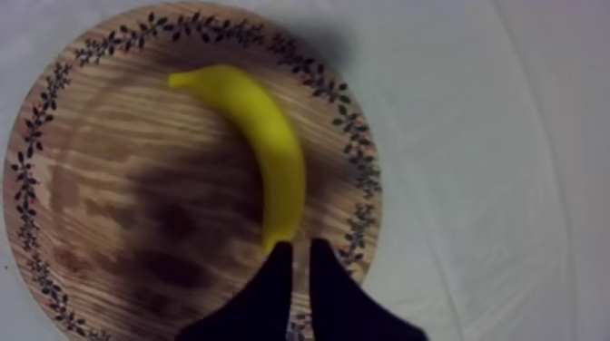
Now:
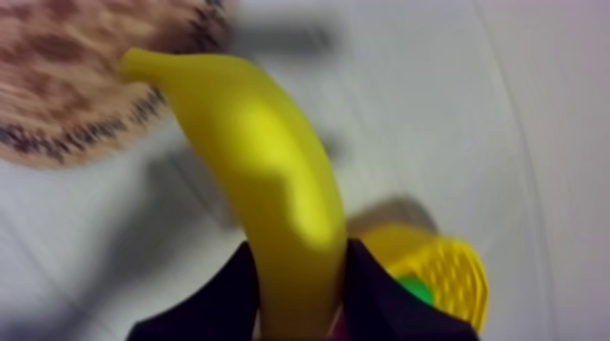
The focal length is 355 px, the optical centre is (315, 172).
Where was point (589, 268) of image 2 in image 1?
out of view
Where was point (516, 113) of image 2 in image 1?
[572, 288]
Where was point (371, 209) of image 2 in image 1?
out of view
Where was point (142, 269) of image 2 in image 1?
out of view
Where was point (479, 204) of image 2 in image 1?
out of view
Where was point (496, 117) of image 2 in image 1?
[556, 297]
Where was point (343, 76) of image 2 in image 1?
[453, 297]
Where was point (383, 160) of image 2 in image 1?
out of view
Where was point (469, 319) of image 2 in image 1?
out of view
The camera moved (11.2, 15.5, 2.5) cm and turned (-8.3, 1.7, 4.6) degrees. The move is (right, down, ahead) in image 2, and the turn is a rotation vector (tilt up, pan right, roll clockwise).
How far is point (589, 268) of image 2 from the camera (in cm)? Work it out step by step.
Same point in image 1: out of view, so can't triangulate
Depth ≈ 42.1 cm
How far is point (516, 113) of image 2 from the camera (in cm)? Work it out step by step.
Same point in image 1: (572, 288)
Lens distortion: too large to triangulate
Depth ≈ 39.6 cm
